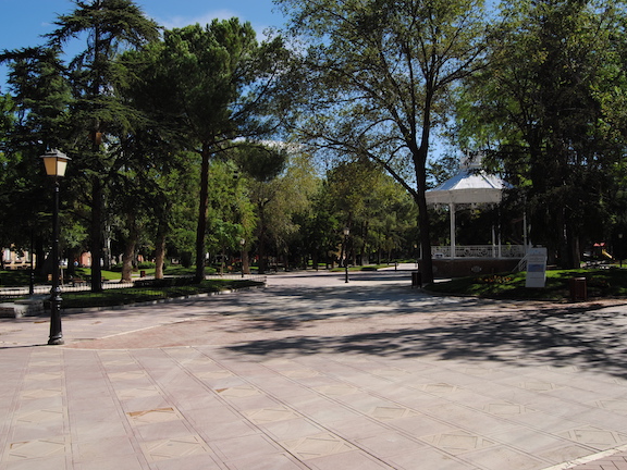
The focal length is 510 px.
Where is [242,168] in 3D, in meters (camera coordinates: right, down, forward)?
(-3.87, -3.63, 27.92)

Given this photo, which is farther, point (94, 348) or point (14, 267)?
point (14, 267)

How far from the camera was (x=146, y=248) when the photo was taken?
72013 mm

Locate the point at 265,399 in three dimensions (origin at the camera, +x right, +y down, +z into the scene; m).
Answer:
(-0.61, 2.06, 6.44)

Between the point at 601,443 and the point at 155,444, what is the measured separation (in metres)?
4.25

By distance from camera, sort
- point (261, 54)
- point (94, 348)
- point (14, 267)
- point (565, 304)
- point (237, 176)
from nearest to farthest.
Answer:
point (94, 348), point (565, 304), point (261, 54), point (237, 176), point (14, 267)

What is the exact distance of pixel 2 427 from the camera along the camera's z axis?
5515 millimetres

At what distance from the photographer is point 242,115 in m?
26.0

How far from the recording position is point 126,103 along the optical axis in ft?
76.6

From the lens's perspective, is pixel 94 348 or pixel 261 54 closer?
pixel 94 348

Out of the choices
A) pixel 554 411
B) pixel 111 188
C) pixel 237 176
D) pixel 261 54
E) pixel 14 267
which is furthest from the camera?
pixel 14 267

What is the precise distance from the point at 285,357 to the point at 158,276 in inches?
1171

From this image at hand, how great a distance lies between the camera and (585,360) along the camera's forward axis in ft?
28.2

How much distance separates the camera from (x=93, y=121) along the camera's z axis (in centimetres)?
2036

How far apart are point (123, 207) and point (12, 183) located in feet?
24.1

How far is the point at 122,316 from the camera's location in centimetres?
1610

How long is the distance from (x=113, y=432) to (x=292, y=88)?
68.6 ft

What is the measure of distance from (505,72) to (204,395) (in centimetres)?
2330

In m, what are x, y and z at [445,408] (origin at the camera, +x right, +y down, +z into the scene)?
(1.54, 2.03, 5.99)

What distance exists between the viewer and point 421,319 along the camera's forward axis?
14.5 metres

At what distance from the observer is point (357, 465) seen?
442 centimetres

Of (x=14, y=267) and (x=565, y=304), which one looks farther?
(x=14, y=267)

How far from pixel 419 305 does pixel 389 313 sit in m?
2.80
